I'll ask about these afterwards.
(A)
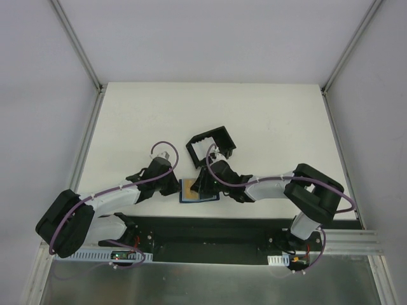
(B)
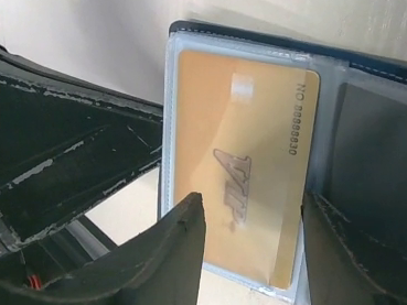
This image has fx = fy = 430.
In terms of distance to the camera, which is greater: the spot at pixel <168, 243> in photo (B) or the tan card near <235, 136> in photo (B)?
My answer is the tan card near <235, 136> in photo (B).
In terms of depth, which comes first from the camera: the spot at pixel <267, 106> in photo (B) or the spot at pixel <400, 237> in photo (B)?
the spot at pixel <400, 237> in photo (B)
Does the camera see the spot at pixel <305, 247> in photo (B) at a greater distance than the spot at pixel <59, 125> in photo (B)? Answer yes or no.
No
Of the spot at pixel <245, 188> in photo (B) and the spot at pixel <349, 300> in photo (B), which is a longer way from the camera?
That's the spot at pixel <245, 188> in photo (B).
